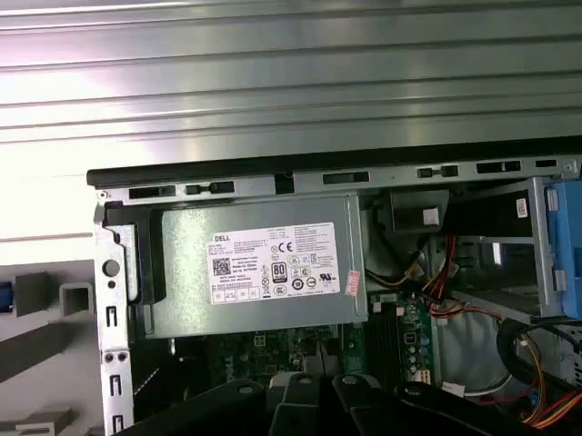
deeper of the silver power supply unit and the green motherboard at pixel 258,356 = The green motherboard
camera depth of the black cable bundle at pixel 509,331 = 300 millimeters
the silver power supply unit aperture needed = 75 millimeters
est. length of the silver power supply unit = 117 millimeters
